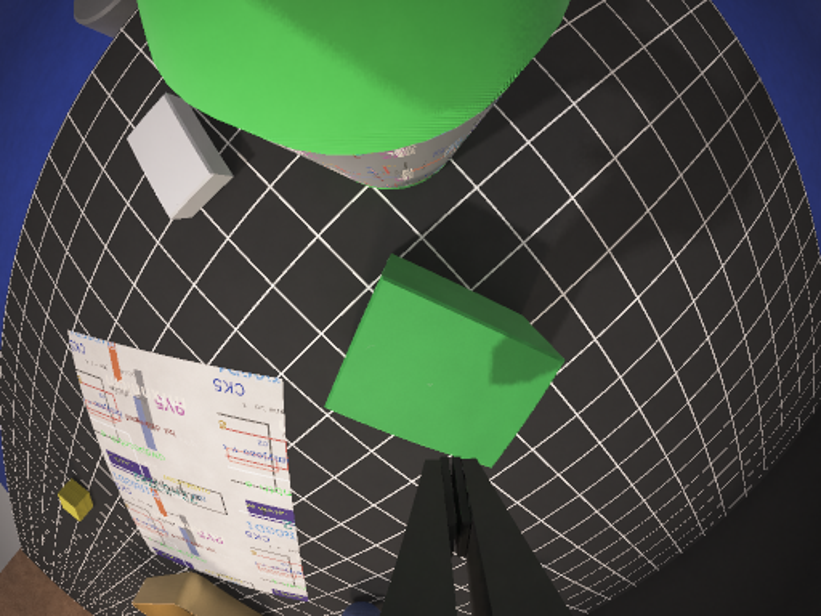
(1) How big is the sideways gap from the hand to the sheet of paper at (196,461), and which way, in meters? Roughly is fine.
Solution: Left 0.18 m.
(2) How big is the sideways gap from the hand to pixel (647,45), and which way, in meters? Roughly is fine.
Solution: Right 0.13 m.
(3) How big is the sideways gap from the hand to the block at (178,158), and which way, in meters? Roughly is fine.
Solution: Left 0.13 m.
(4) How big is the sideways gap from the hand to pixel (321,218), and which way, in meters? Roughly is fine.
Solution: Left 0.06 m.
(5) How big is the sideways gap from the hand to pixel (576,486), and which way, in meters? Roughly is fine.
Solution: Right 0.12 m.
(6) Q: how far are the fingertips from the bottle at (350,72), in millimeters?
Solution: 100 mm.
